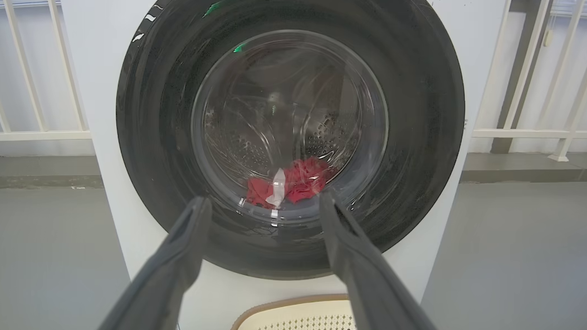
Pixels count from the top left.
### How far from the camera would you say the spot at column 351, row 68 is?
386 millimetres

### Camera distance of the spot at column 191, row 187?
406 millimetres

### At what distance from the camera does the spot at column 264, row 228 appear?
443 millimetres

